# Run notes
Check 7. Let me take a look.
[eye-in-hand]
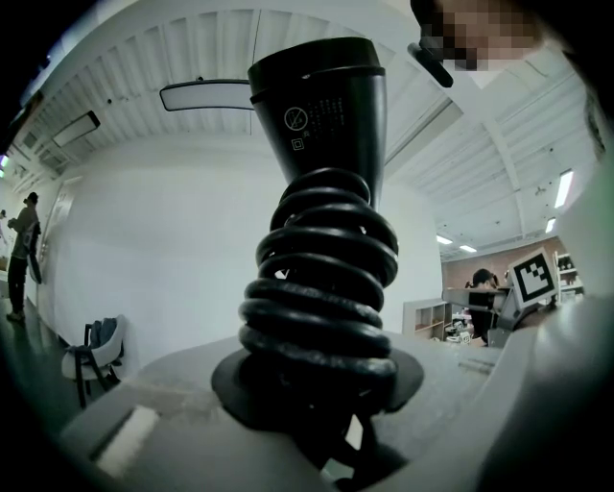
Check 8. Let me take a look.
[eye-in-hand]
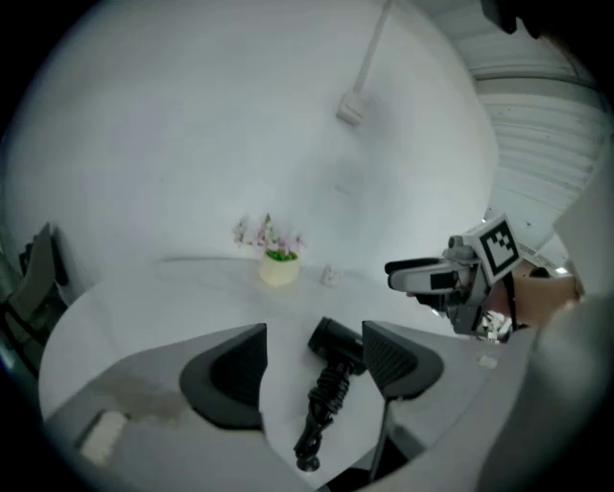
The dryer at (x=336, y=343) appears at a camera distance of 9 in.
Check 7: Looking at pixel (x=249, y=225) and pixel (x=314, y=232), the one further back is pixel (x=249, y=225).
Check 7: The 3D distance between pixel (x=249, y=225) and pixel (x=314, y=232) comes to 41 in.
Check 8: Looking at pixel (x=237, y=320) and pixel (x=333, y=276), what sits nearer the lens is pixel (x=237, y=320).
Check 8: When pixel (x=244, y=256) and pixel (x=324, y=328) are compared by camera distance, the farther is pixel (x=244, y=256).
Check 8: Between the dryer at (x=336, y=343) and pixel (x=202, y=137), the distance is 24 in.
